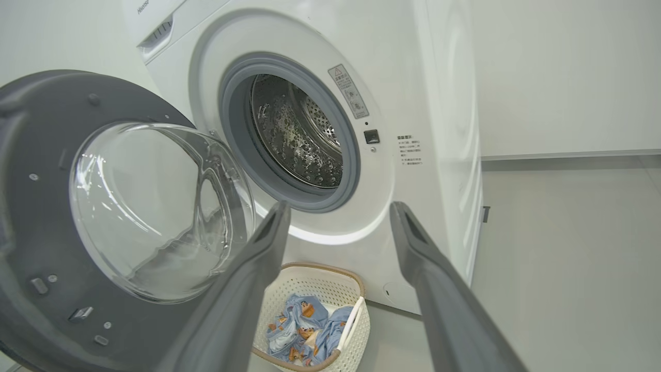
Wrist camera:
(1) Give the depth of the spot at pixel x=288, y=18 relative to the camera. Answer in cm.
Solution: 32.2 centimetres
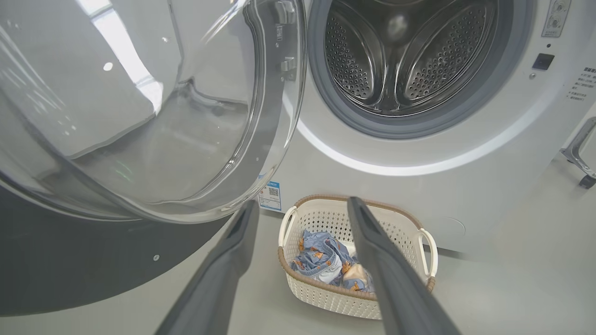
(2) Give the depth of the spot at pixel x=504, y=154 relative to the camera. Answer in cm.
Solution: 40.5 centimetres
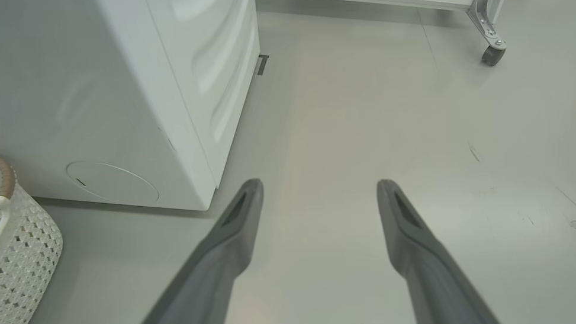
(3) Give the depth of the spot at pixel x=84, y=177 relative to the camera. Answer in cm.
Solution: 37.2 centimetres
